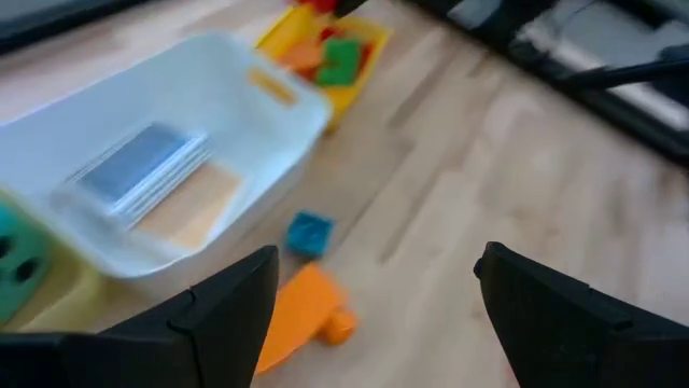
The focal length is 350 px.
Pulling the teal die near 25,262 toward the side edge of the photo it's farthest from: right or left?
Answer:
Right.
If the robot kept only the right half of the image, would the teal die near 25,262 still be visible?
Answer:
No.
